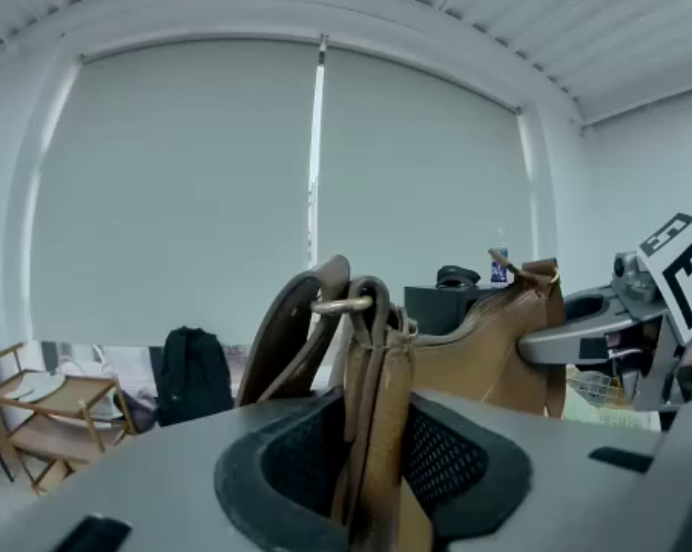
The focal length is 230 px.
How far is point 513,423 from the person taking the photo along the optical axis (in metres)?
0.059

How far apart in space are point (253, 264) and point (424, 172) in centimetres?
111.2

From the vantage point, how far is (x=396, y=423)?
0.083 meters

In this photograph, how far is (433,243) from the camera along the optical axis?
4.324 ft

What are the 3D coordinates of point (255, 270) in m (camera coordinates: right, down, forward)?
(-0.446, -0.026, 1.111)

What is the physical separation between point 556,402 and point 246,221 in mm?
1224

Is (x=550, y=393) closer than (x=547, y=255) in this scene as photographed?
Yes

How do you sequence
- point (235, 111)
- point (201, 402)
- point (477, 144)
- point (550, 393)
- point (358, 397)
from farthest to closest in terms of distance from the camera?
point (477, 144) > point (235, 111) > point (201, 402) > point (550, 393) > point (358, 397)

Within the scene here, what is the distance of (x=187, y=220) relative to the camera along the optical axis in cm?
100.9

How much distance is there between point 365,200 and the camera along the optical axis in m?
1.209

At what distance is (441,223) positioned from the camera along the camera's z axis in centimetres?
133.1

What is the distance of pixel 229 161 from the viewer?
1.047 metres

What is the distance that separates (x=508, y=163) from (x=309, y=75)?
1.622 m

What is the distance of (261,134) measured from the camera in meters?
1.079

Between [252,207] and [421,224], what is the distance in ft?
3.050

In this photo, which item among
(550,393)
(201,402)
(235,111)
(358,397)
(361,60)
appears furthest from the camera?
(361,60)

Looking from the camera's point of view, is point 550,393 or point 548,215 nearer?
point 550,393

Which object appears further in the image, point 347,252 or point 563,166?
point 563,166

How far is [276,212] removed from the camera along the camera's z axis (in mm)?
1121

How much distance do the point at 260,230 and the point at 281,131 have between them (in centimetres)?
55.3

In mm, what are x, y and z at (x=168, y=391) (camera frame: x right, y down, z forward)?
(-805, 515, 851)

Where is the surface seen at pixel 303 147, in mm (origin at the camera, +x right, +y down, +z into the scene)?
(-238, -680, 1135)

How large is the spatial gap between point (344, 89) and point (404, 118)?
0.412 meters
